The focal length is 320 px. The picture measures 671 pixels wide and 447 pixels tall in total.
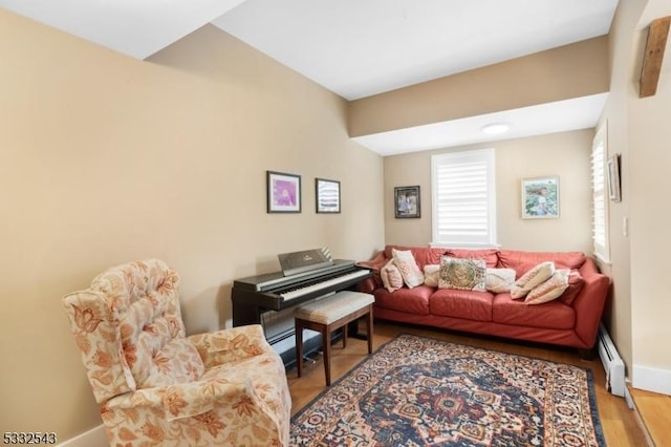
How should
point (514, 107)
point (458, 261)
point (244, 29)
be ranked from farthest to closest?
point (458, 261)
point (514, 107)
point (244, 29)

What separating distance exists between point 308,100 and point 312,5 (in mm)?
1179

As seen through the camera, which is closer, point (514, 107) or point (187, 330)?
point (187, 330)

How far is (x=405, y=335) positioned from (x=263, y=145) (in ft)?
7.98

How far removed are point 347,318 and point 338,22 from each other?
93.1 inches

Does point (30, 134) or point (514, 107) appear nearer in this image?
point (30, 134)

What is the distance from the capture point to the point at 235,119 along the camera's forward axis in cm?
261

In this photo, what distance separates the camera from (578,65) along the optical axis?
2789 mm

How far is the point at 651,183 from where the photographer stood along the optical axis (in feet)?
6.58

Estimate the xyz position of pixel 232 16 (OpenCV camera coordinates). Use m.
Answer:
(-0.76, -1.52, 2.35)

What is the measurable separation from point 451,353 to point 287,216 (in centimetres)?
199

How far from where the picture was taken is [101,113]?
6.07 ft

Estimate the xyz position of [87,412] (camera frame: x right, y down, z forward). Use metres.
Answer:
(-1.39, 1.06, 1.78)

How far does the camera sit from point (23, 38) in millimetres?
1584

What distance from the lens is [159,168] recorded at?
2111 millimetres

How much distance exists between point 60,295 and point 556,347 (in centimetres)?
389

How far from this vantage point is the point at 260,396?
5.01 ft

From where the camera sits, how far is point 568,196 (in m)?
3.71

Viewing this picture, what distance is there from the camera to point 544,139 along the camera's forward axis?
3812 millimetres

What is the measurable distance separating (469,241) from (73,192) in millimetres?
4114

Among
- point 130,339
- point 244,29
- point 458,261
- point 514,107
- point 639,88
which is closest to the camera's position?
point 130,339

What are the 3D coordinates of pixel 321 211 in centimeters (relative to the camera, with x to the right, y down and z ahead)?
(-16, -13, 350)

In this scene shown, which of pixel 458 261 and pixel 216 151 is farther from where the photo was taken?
pixel 458 261
